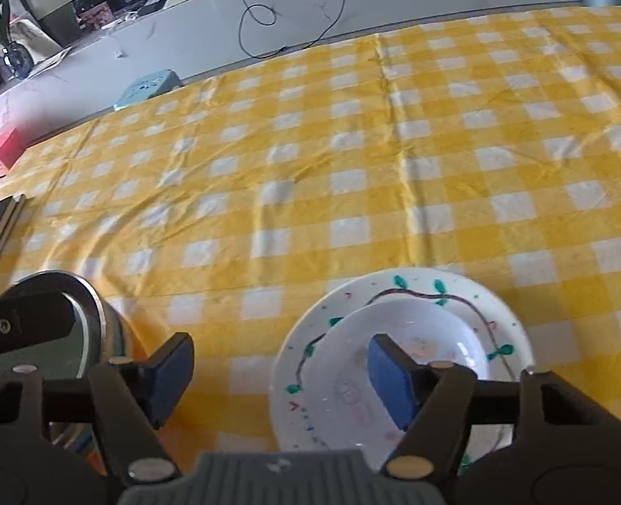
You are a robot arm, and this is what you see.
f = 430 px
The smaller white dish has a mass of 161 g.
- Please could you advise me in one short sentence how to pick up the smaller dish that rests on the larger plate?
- Please grip it gently by its rim and lift it straight up, so that it doesn't knock against the plate beneath.
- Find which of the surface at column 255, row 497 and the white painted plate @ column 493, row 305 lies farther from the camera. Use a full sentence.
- Ranking the surface at column 255, row 497 and the white painted plate @ column 493, row 305 by depth, the farther comes out as the white painted plate @ column 493, row 305.
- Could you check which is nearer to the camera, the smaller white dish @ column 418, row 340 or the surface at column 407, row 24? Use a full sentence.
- Comparing the smaller white dish @ column 418, row 340 with the surface at column 407, row 24, the nearer to the camera is the smaller white dish @ column 418, row 340.
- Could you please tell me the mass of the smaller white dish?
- The smaller white dish has a mass of 161 g.
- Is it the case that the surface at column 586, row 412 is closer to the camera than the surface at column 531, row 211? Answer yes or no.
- yes
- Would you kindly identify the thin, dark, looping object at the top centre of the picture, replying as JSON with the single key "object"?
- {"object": "cable"}
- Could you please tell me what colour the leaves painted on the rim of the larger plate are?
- The painted leaves are green.
